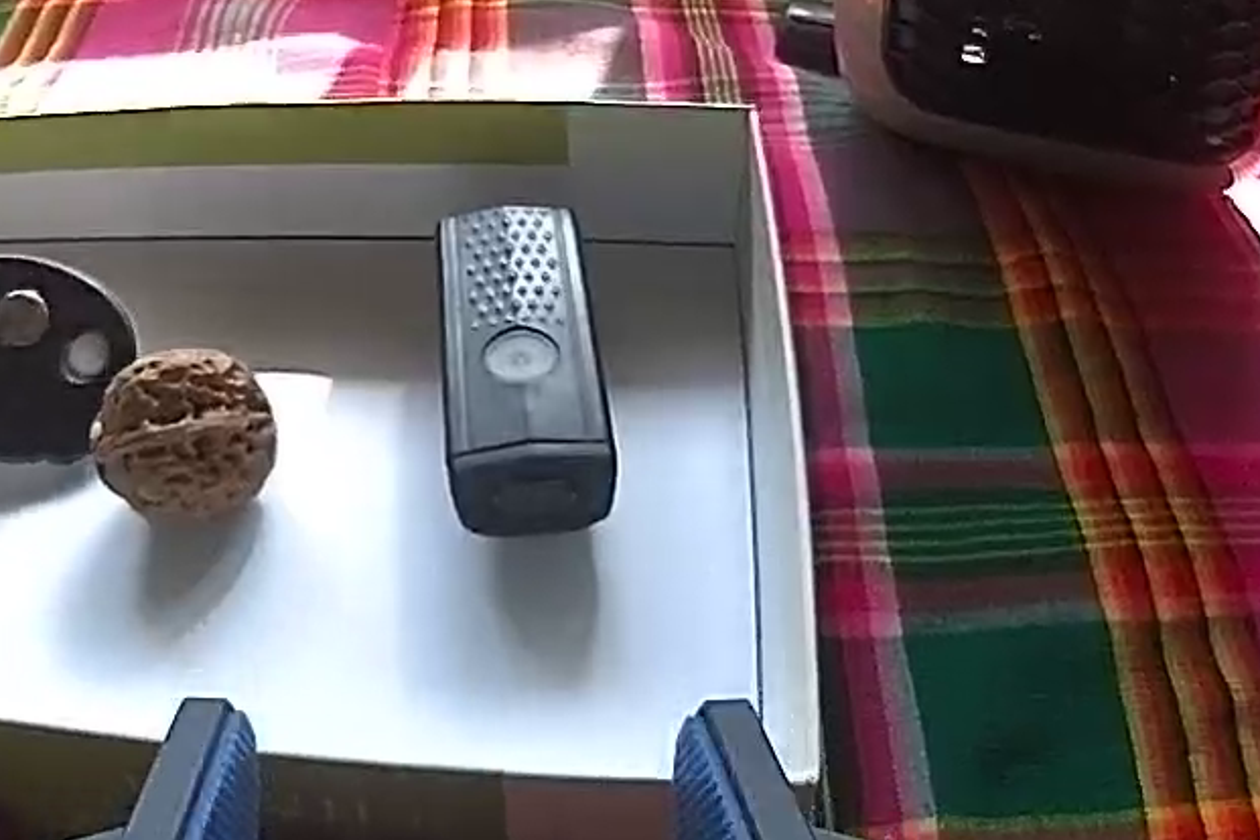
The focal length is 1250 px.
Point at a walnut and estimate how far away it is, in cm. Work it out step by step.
Location: (185, 437)
Edge pixels: (94, 435), (274, 435)
Size in the image = 274 - 94 = 180 px
Real size: about 3.1 cm
Distance from the camera = focal length * real size / size in the image = 1250 * 3.1 / 180 = 21.5 cm
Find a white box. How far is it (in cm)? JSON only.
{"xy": [457, 703], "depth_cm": 18.8}
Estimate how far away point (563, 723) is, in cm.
18.4
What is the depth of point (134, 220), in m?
0.27
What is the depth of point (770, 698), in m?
0.18
